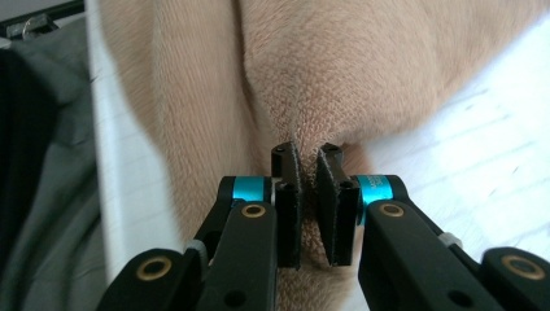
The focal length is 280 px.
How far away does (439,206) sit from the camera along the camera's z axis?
5.74 inches

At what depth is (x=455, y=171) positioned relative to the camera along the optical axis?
0.498 ft

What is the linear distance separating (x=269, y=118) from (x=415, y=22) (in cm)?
10.2

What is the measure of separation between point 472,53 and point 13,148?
1.183 ft

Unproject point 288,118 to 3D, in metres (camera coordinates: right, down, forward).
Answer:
(0.006, -0.016, 0.124)

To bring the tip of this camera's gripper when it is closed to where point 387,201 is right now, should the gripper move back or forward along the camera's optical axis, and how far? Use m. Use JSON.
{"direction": "back", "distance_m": 0.040}

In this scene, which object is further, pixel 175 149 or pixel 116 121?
pixel 116 121

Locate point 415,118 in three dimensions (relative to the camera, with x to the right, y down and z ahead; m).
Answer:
(0.077, -0.020, 0.154)

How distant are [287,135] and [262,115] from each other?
0.03 meters

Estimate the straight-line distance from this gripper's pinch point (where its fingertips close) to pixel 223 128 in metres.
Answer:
0.04

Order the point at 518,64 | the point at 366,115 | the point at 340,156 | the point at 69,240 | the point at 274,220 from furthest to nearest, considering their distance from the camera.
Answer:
the point at 69,240, the point at 518,64, the point at 366,115, the point at 340,156, the point at 274,220

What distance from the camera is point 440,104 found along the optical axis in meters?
0.17

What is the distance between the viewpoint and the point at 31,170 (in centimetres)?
24.8

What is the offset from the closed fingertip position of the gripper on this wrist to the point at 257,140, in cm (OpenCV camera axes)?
(-1.8, -1.4, 4.0)

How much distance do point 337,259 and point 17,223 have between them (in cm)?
27.0

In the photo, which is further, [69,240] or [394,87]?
[69,240]

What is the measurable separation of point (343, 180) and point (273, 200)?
0.02 meters

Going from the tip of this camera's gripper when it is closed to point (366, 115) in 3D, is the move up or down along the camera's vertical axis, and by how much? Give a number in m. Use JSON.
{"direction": "up", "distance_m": 0.023}

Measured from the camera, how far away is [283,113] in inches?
5.02

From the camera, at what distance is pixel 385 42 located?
14.5 centimetres

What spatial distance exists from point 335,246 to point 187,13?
137 millimetres

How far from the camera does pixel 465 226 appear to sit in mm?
141

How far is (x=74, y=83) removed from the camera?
1.024ft

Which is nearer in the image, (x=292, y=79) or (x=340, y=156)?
(x=340, y=156)

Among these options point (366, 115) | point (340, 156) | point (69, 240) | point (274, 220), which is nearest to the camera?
point (274, 220)

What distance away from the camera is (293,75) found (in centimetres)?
12.4

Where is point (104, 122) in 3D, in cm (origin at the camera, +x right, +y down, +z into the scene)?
(-11.6, -2.2, 19.2)
